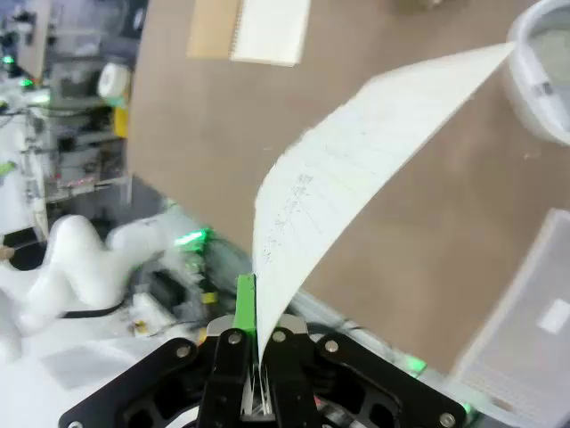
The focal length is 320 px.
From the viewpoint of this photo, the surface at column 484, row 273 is 386 mm away.
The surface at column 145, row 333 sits 1225 mm from the camera.
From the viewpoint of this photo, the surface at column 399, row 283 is 466 mm away.
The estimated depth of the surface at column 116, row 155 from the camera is 2322 mm.
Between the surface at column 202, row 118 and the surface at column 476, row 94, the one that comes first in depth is the surface at column 476, row 94.
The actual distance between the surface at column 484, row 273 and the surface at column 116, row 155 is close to 2603 mm.
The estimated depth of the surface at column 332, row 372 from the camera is 95 mm.
